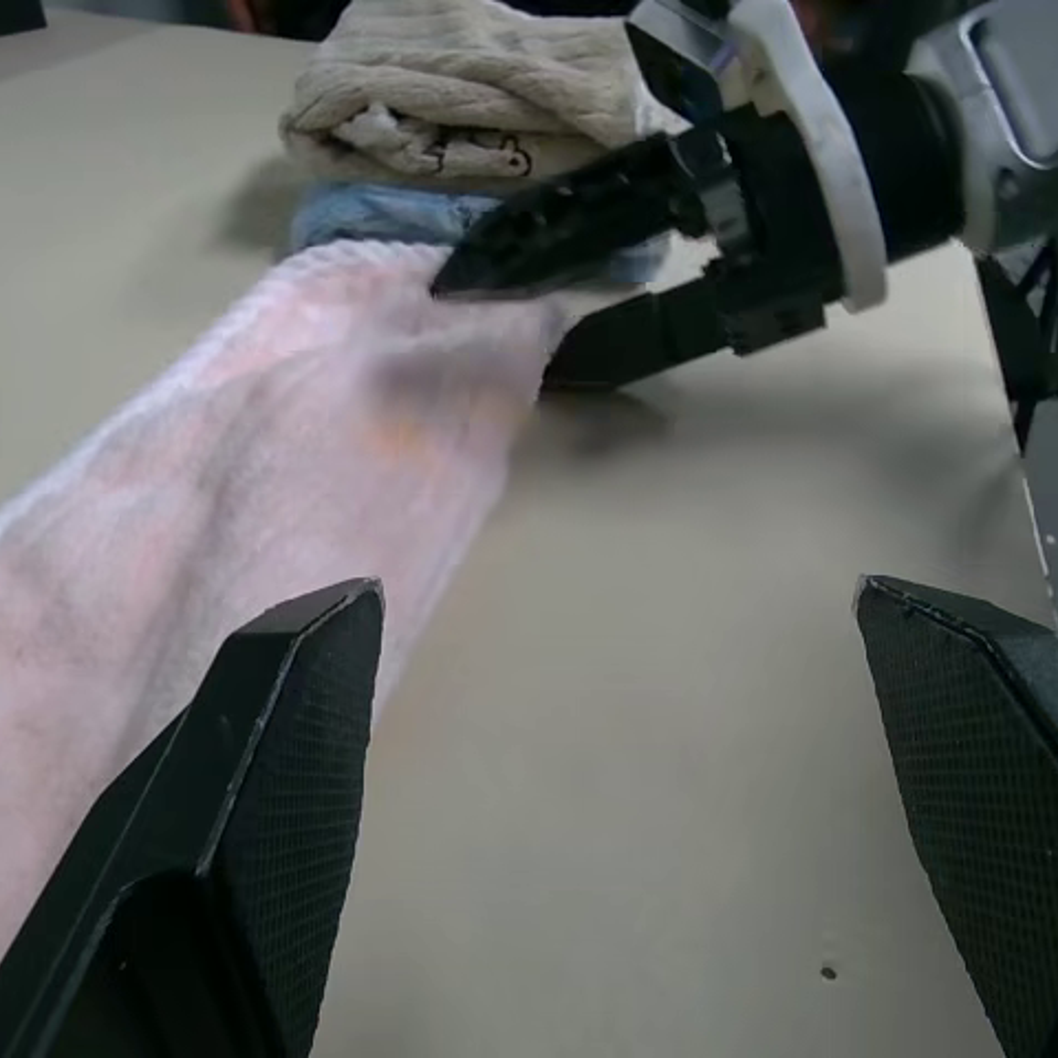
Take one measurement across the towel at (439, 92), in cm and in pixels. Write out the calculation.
Physical size ≈ 14.1 cm
Opposite edges: (299, 82), (649, 108)
Apparent size = sqrt((649 - 299)^2 + (108 - 82)^2) = 351 px
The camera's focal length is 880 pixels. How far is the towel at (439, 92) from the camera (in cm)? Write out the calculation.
Depth = focal length * physical size / apparent size = 880 * 14.1 / 351 = 35.4 cm
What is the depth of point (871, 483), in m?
0.270
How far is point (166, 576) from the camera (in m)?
0.194
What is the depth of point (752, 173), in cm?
21.8
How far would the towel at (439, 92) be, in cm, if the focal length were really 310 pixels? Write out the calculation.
Depth = focal length * physical size / apparent size = 310 * 14.1 / 351 = 12.5 cm
